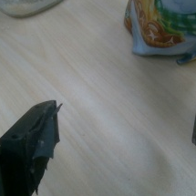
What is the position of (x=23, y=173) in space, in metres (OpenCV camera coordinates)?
(-0.023, 0.024, 0.063)

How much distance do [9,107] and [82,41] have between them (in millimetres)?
77

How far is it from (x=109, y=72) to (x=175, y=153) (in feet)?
0.243

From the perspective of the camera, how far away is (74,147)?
0.412ft

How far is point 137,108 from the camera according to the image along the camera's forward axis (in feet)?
0.454

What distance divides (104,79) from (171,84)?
5.1 cm

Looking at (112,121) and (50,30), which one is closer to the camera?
(112,121)

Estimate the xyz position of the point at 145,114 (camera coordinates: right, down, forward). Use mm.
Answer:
(33, 11, 136)

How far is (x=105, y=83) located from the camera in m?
0.148

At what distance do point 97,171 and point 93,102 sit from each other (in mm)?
46

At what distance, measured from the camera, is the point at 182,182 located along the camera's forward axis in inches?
4.55

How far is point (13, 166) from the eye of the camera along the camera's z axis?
6.3 cm

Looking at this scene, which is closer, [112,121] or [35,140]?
[35,140]

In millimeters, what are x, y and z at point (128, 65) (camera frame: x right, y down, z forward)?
(25, -26, 156)

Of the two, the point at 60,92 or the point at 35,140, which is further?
the point at 60,92

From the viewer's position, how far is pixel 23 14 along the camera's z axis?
175mm

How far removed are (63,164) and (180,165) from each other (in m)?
0.072

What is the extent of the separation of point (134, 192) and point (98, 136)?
0.040 meters

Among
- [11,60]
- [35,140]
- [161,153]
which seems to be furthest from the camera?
[11,60]

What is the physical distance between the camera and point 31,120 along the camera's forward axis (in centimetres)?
7.3

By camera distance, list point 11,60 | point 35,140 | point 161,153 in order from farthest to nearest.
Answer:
1. point 11,60
2. point 161,153
3. point 35,140

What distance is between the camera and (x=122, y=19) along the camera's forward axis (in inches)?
7.11

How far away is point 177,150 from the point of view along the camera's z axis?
125 mm
